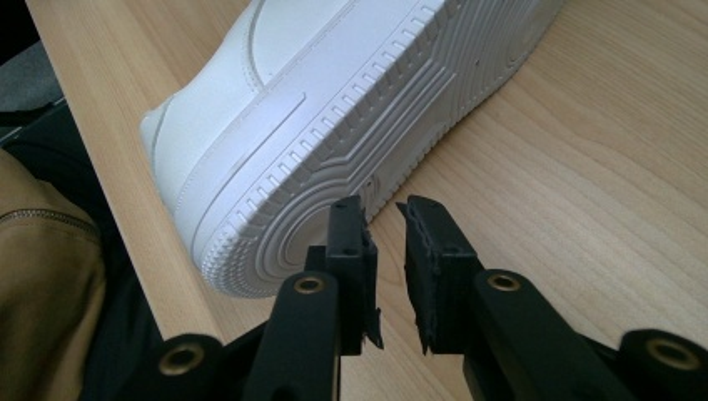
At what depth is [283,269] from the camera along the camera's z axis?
152mm

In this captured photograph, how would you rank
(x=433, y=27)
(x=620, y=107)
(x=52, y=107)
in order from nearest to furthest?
(x=433, y=27), (x=620, y=107), (x=52, y=107)

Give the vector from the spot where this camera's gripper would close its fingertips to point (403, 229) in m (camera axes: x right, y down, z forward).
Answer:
(0.017, 0.009, 0.076)

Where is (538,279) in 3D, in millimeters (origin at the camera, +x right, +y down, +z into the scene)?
(85, 37, 166)

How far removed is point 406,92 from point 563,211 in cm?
10.2

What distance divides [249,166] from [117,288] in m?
0.256

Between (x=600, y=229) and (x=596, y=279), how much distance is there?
0.079 ft

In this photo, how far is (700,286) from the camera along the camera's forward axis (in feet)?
0.499

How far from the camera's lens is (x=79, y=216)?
0.321 meters

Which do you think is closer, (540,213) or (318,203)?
(318,203)

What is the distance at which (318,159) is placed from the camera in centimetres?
12.4

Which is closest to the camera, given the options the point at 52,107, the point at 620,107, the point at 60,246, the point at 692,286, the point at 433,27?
the point at 433,27

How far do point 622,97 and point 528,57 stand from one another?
53mm

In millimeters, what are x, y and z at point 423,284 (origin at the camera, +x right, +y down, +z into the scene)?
(16, 19, 82)

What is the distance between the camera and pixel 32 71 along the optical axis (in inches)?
48.21

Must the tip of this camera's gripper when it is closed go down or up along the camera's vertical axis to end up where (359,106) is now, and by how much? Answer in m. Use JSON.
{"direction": "up", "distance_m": 0.038}

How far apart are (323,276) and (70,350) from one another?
295 mm

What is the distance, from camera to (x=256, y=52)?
0.140 metres

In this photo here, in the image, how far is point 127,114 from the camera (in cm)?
27.1

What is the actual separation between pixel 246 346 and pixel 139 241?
0.638 feet

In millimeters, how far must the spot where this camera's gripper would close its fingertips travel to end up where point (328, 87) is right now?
50

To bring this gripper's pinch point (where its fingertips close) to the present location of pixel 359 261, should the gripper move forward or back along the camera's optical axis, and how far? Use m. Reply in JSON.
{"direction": "back", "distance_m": 0.038}

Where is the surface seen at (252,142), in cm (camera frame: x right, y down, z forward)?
(-3.5, -2.0, 12.5)

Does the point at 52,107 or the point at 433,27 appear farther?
the point at 52,107

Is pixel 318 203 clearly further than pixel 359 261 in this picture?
Yes

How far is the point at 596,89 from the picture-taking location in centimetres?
19.5

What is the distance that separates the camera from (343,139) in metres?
0.126
